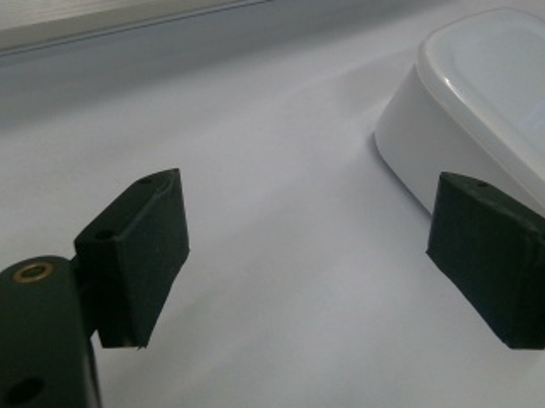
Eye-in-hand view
Measured from the camera, the surface at (259, 58) is 9 inches away.
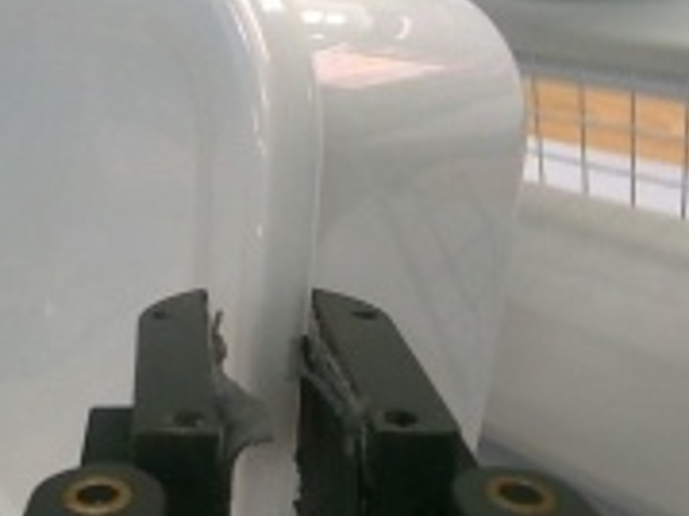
Measured from the camera, the surface at (398, 125) is 5 inches away.
